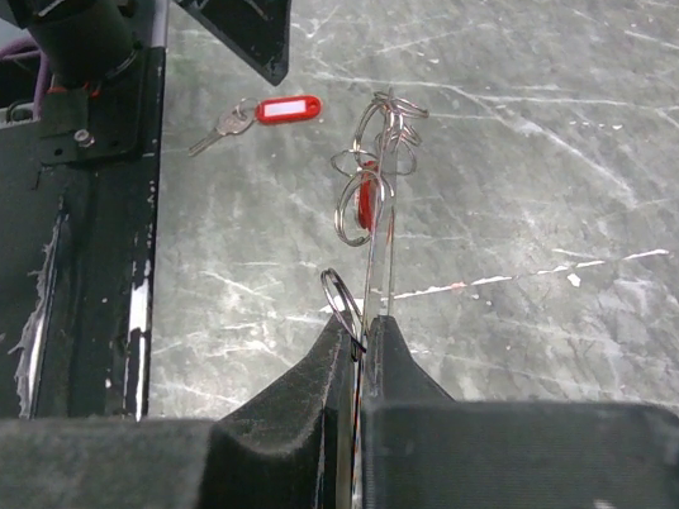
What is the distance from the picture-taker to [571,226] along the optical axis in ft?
1.10

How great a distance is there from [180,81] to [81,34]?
73 millimetres

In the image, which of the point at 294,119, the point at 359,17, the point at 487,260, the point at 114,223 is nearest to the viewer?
the point at 487,260

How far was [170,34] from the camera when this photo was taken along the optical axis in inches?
18.59

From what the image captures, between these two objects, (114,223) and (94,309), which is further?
(114,223)

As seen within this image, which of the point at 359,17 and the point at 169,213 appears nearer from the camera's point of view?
the point at 169,213

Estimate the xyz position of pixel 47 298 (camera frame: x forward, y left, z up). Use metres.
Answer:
(0.352, 0.178, -0.027)

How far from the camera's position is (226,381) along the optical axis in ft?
1.04

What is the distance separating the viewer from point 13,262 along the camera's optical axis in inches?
14.51

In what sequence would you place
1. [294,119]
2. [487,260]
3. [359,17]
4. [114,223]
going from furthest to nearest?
[359,17] → [294,119] → [114,223] → [487,260]

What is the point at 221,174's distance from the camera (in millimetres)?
392

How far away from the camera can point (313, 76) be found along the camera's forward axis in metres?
0.43

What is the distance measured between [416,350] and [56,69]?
0.34 metres

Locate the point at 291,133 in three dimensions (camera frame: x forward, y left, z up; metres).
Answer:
(0.402, 0.033, 0.087)

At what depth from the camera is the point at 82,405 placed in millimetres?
318

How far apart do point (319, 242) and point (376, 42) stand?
0.618ft

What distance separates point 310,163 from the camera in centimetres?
38.6

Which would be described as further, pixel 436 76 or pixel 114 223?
pixel 436 76

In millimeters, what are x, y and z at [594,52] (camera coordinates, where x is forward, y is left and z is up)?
(407, -197, 156)

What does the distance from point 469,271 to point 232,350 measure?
0.485 feet

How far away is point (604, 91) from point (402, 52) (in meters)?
0.16

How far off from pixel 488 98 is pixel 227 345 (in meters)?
0.25

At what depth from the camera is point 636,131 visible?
0.37 meters
